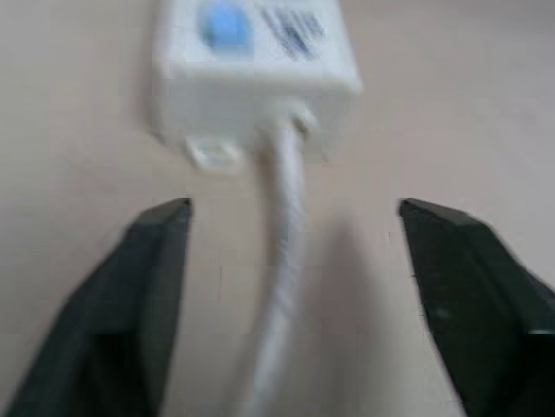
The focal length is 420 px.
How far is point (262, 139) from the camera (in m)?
0.14
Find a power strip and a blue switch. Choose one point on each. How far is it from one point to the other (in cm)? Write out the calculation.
Power strip: at (252, 50), depth ≈ 12.5 cm
Blue switch: at (226, 32), depth ≈ 12.8 cm
Difference across the image ≈ 1.0 cm
Depth difference = 12.8 − 12.5 = 0.3 cm
Straight-line distance = √(difference across the image² + depth difference²) = √(1.0² + 0.3²) = 1.0 cm
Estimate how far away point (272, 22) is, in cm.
13.4
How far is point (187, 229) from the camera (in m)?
0.10
